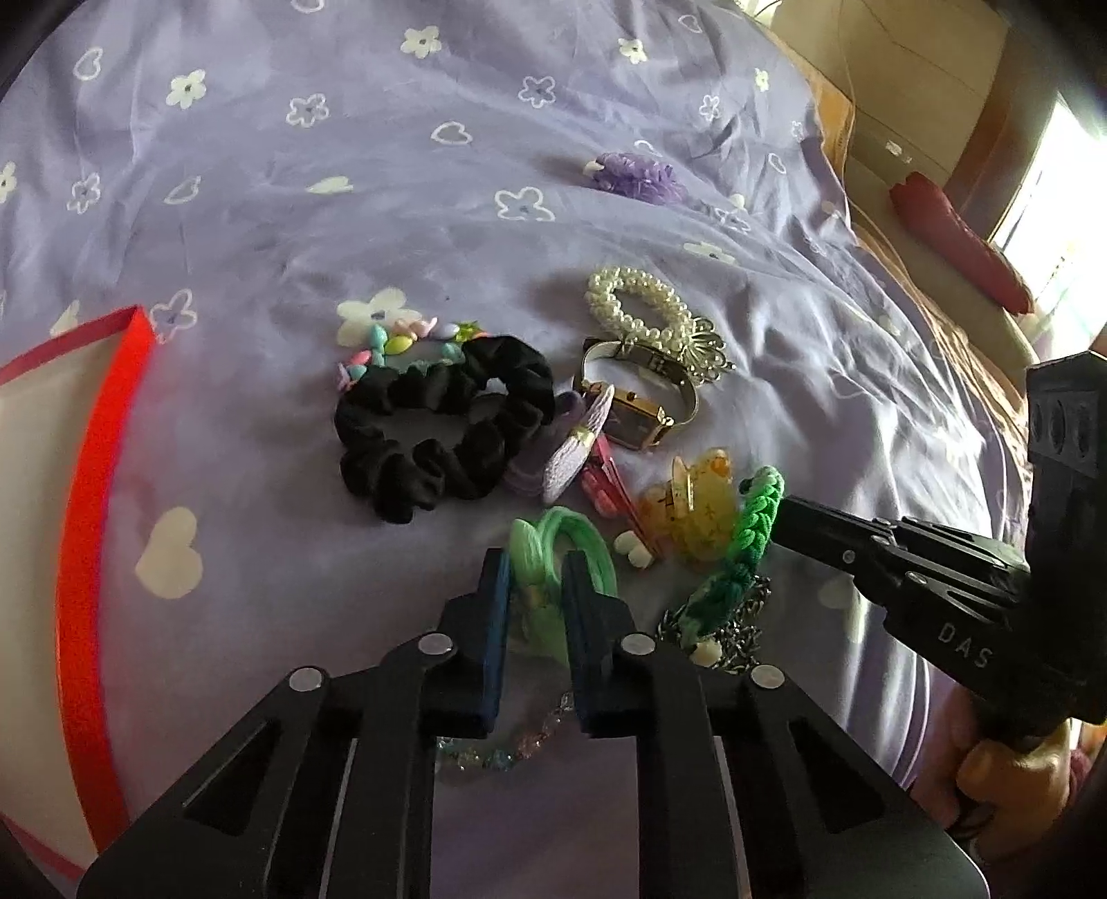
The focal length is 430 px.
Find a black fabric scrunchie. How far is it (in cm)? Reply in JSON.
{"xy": [378, 472], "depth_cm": 13.2}
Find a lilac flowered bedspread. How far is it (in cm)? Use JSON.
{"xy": [278, 176], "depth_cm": 23.5}
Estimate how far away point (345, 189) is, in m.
0.238
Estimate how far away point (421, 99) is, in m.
0.305
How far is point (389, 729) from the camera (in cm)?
5.6
